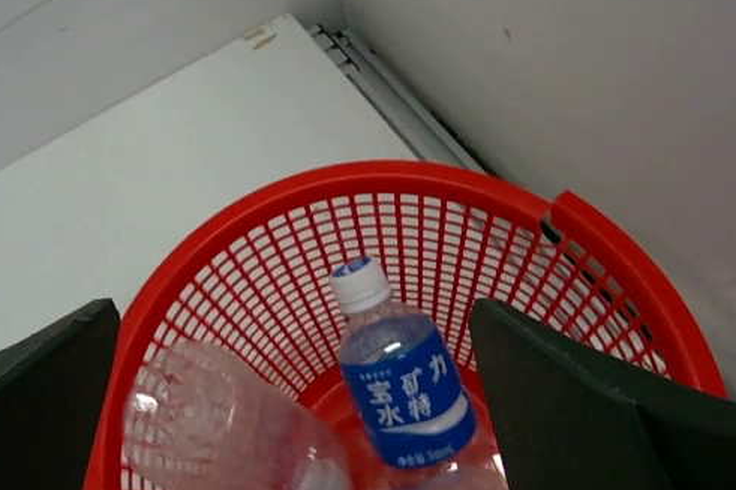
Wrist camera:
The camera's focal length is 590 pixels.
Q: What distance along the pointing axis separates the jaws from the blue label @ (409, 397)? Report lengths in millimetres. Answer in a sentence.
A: Along the gripper's pointing direction, the blue label @ (409, 397) lies ahead of the fingertips by 54 millimetres.
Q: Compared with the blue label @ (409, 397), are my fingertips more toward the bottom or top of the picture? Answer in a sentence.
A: The fingertips are closer to the top edge than the blue label @ (409, 397).
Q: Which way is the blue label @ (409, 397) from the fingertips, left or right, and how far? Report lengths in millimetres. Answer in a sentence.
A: The lateral shift required before the jaws line up with the blue label @ (409, 397) is 60 millimetres right.
